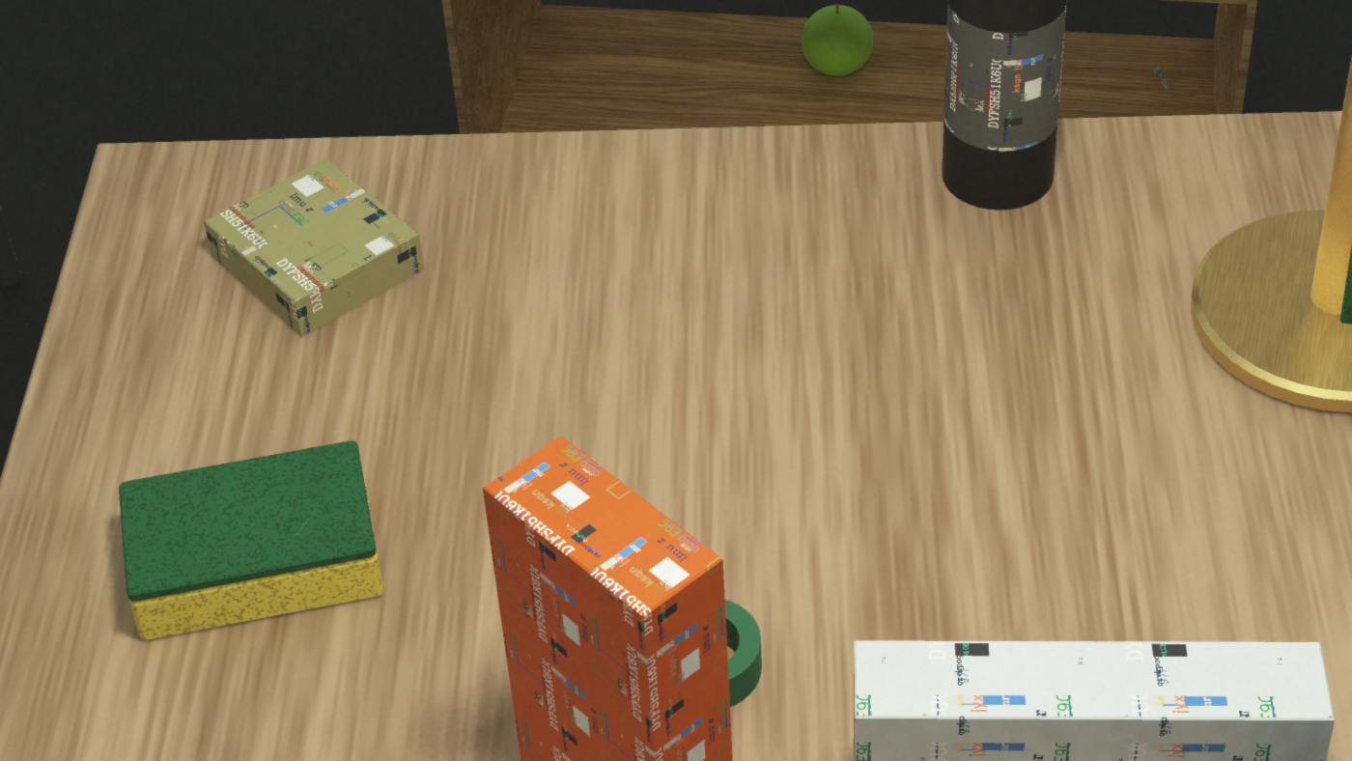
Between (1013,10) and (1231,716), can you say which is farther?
(1013,10)

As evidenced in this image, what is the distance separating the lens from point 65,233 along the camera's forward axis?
2.751 meters

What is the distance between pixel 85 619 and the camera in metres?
1.157

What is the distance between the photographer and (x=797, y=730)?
1.091 meters

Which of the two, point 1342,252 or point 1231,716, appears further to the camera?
point 1342,252

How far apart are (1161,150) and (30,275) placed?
5.385 feet

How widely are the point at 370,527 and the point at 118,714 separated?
13.8 cm

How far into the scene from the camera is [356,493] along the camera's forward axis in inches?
45.70

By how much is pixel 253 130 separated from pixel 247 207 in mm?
1574

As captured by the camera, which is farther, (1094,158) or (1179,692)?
(1094,158)

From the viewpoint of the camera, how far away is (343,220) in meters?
1.315

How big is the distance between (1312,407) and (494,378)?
40.1cm

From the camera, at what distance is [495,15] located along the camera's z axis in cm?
234.1

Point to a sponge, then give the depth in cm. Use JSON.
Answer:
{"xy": [248, 540], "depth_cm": 114.2}

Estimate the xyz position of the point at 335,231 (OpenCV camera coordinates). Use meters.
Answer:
(-0.177, -0.078, 1.309)

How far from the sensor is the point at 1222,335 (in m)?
1.239

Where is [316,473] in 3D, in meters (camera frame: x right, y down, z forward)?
(-0.167, 0.043, 1.171)

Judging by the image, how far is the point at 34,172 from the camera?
2.831 m
